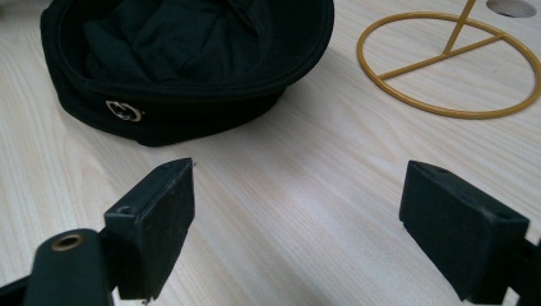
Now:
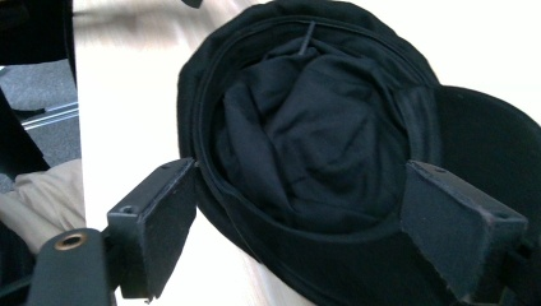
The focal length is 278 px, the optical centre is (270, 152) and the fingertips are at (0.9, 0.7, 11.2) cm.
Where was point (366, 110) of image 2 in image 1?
[216, 17]
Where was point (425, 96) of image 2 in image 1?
[263, 0]
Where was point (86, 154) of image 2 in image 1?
out of view
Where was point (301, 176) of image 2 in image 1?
[171, 78]
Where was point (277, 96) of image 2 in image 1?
[137, 17]
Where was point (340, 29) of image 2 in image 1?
out of view
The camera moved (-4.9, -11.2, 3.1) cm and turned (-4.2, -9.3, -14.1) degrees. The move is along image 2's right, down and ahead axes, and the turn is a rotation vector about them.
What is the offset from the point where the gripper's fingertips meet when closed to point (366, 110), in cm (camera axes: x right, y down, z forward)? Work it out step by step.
In image 1: (216, 17)
Lens distortion: small
With the camera's turn undone = (216, 17) rotated by (4.2, 9.3, 14.1) degrees = (298, -12)
Disparity in y = -12 − 110 = -122 px
Pixels from centre = -12 − 152 = -164 px
Depth = (focal length × move down − pixels from centre × move ahead) ÷ disparity = (278 × (-11.2) − (-164) × 3.1) ÷ (-122) = (-3113.6 − (-508.4)) ÷ (-122) = -2605.2 ÷ (-122) = 21.4 cm
Right of the camera = (x − centre x) × depth ÷ focal length = (366 − 270) × 21.4 ÷ 278 = 7.4 cm
Down from the camera = (y − centre y) × depth ÷ focal length = (110 − 152) × 21.4 ÷ 278 = -3.2 cm
From the fingertips = (right, down, depth) − fingertips = (7.4, -3.2, 21.4) − (0.9, 0.7, 11.2) = (6.5, -3.9, 10.2) cm
Between the fingers? no
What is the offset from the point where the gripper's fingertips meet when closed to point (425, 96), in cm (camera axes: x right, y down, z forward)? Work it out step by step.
In image 1: (263, 0)
Lens distortion: small
With the camera's turn undone = (263, 0) rotated by (4.2, 9.3, 14.1) degrees = (351, -22)
Disparity in y = -22 − 96 = -118 px
Pixels from centre = -22 − 152 = -174 px
Depth = (focal length × move down − pixels from centre × move ahead) ÷ disparity = (278 × (-11.2) − (-174) × 3.1) ÷ (-118) = (-3113.6 − (-539.4)) ÷ (-118) = -2574.2 ÷ (-118) = 21.8 cm
Right of the camera ≈ 12.3 cm
Down from the camera ≈ -4.5 cm
From the fingertips = (right, down, depth) − fingertips = (12.3, -4.5, 21.8) − (0.9, 0.7, 11.2) = (11.4, -5.2, 10.6) cm
Between the fingers? no
